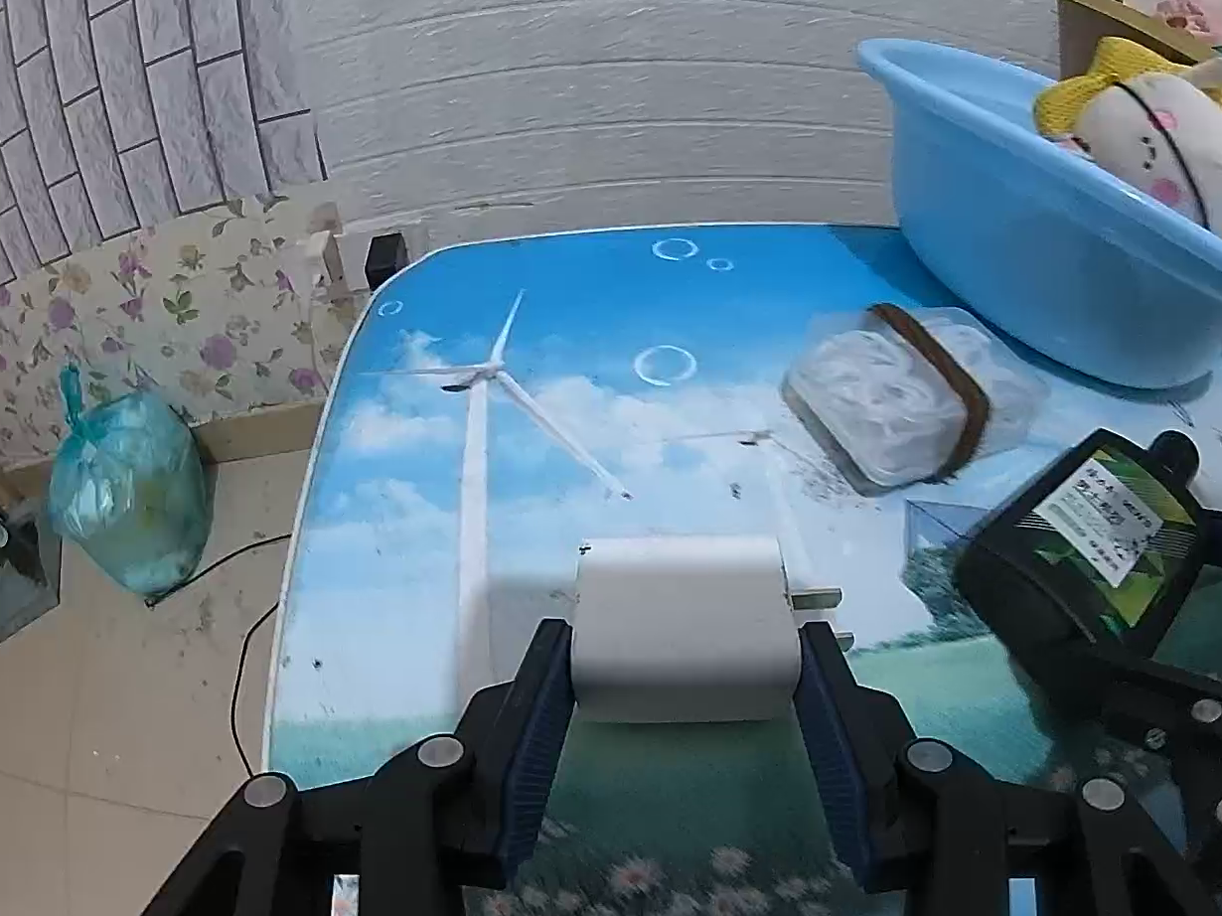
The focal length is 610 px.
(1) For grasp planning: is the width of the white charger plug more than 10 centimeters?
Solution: no
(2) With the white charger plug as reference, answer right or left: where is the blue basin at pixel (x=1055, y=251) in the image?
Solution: right
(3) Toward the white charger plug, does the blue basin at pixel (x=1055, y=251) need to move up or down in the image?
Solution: down
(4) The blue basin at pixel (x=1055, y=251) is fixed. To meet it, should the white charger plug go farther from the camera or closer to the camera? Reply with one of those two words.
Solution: farther
